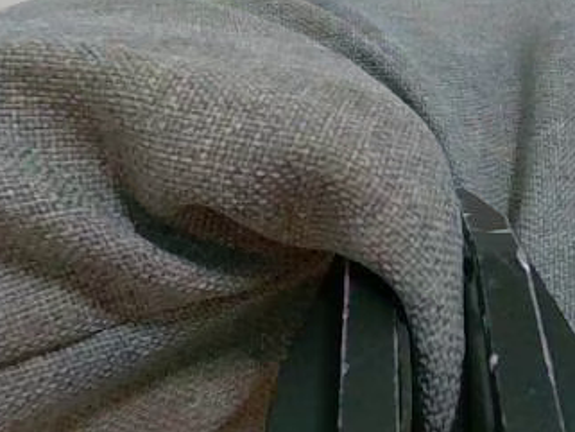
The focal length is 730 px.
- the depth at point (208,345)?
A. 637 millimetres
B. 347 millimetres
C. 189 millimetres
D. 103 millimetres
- D.
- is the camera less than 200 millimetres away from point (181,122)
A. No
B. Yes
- B.
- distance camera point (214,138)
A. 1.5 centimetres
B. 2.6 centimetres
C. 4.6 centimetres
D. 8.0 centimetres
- D.
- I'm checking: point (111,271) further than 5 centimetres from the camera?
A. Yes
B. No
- A.
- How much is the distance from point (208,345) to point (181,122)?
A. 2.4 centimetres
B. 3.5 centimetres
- B.
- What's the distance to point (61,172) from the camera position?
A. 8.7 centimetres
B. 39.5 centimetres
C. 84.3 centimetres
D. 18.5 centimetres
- A.
